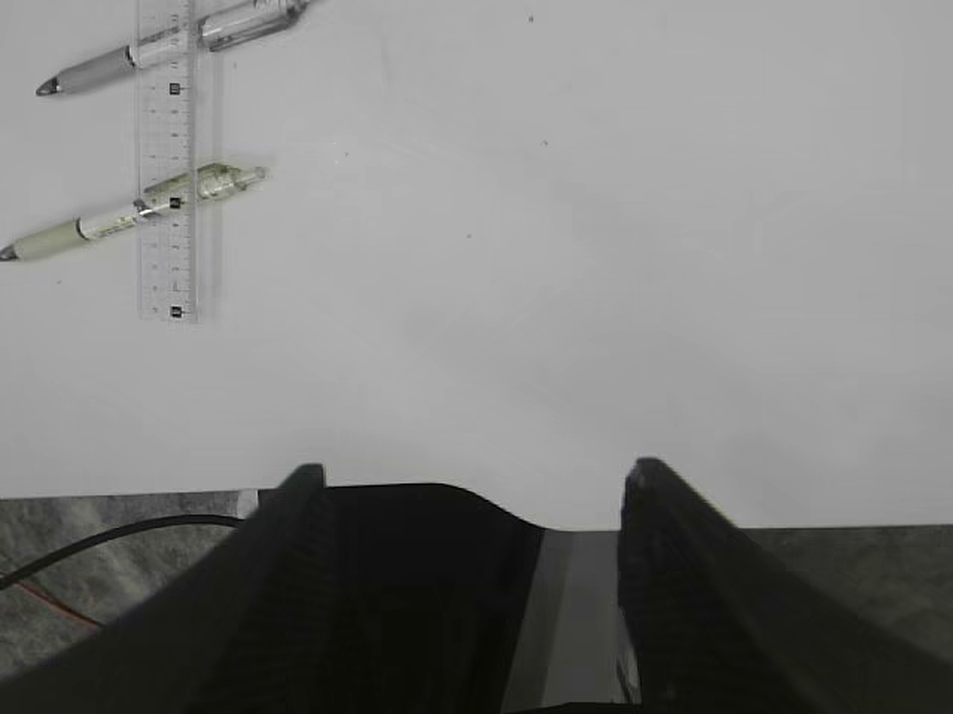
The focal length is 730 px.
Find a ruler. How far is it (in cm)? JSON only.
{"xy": [164, 85], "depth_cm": 33.0}
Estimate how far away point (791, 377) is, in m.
0.302
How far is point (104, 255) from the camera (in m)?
0.361
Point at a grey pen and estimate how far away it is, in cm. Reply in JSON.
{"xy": [216, 29], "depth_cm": 32.5}
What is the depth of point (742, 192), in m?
0.297
